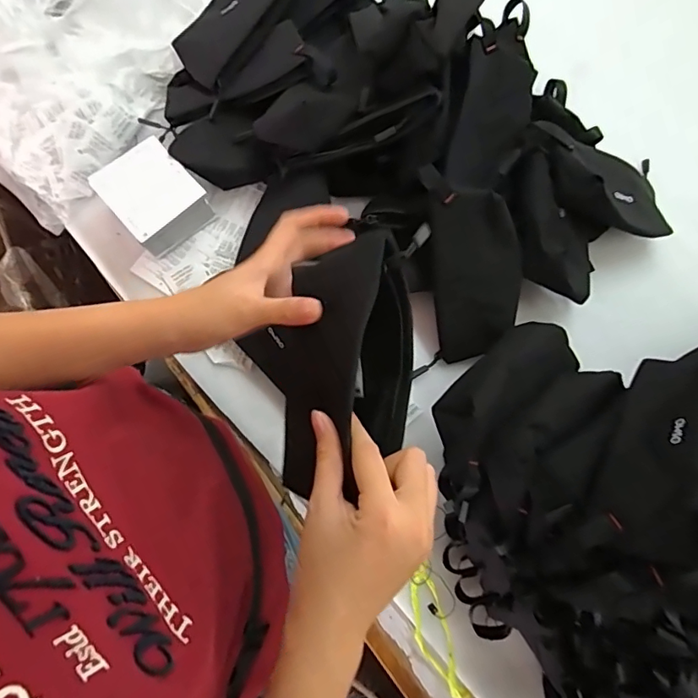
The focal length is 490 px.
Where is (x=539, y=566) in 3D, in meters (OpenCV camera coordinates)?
(0.168, 0.192, 0.435)

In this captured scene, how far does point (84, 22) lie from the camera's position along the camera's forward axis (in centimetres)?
58.6

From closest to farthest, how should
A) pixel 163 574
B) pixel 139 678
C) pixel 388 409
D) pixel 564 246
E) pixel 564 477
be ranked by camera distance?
pixel 139 678
pixel 163 574
pixel 388 409
pixel 564 477
pixel 564 246

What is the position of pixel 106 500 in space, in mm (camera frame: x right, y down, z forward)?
(-134, 84, 273)

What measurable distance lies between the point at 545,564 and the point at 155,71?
703mm

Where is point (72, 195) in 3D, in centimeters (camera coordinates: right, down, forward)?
(-33.6, -18.6, 59.6)

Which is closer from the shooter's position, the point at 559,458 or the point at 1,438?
the point at 1,438

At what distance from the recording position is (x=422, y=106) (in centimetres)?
50.9

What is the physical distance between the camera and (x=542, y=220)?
0.535 metres

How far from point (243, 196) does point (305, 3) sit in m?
0.263

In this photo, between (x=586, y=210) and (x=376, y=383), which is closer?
(x=376, y=383)

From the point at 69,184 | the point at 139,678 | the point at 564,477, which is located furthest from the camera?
the point at 69,184

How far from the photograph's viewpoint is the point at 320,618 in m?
0.283

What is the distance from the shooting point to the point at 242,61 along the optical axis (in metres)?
0.579

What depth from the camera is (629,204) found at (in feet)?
1.873

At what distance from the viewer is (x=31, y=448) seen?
24.3 cm

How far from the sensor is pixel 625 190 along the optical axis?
567mm

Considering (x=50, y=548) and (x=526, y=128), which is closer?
(x=50, y=548)

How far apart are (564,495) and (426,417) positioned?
182 mm

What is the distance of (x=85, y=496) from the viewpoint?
0.263 meters

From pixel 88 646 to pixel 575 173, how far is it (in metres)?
0.570

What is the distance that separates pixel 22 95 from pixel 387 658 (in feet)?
2.436

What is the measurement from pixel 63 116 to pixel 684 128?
2.941 ft
